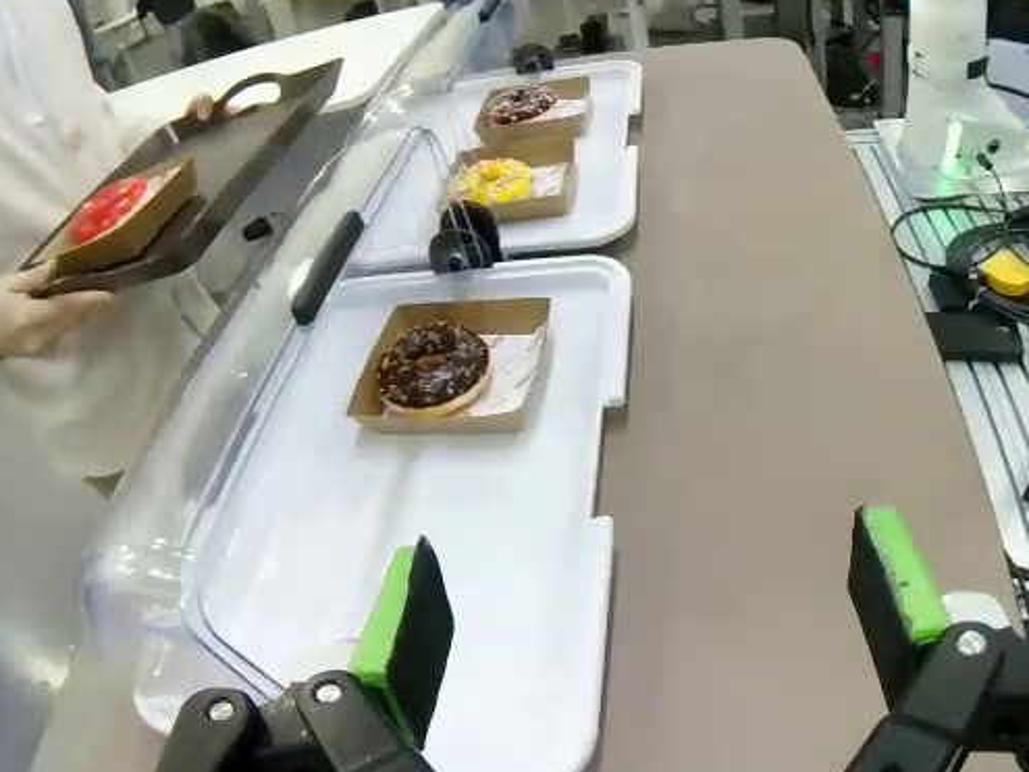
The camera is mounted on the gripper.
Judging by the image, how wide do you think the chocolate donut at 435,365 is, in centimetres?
8
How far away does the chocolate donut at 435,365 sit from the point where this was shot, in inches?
23
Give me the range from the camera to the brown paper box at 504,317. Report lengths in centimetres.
63
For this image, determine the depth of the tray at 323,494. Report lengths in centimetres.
53
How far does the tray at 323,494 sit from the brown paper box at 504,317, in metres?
0.21
